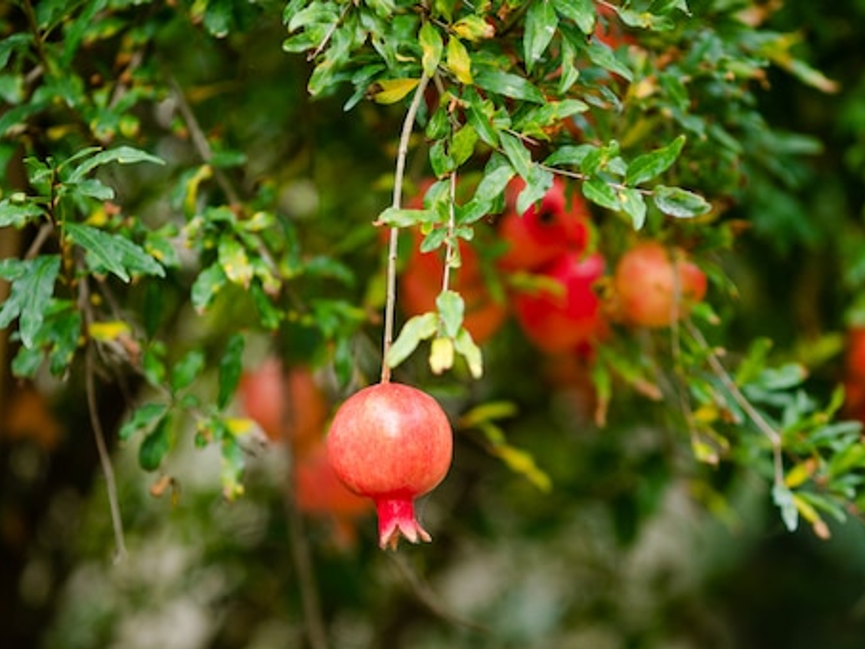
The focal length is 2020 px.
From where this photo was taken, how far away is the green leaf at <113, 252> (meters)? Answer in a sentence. Seen from the camera, the green leaf at <113, 252> lies at a depth of 1.223m.
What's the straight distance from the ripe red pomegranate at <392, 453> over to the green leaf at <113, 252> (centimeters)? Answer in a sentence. Measured point to point, the ripe red pomegranate at <392, 453> and the green leaf at <113, 252> are 22.3cm apart.
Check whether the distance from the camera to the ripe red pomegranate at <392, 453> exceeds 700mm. yes
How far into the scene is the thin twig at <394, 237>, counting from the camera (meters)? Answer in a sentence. The camera is separated from the thin twig at <394, 237> by 1.143m.
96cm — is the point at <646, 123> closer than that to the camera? no
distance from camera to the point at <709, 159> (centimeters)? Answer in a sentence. Relative to the camera, the point at <709, 159> sits at a depth of 140.0cm.
